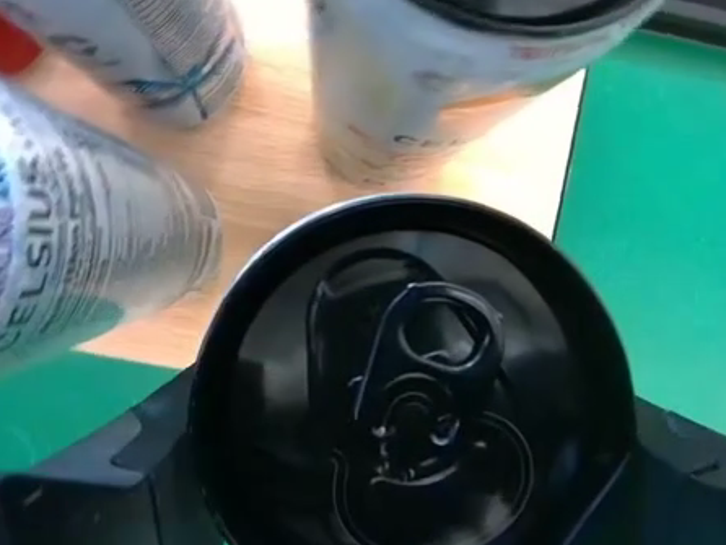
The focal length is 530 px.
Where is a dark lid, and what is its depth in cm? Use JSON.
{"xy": [414, 389], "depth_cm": 7.5}
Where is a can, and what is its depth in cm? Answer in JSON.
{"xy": [8, 235], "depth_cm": 7.0}
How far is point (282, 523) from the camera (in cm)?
7.8
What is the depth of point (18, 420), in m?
0.27
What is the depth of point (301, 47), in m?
0.21
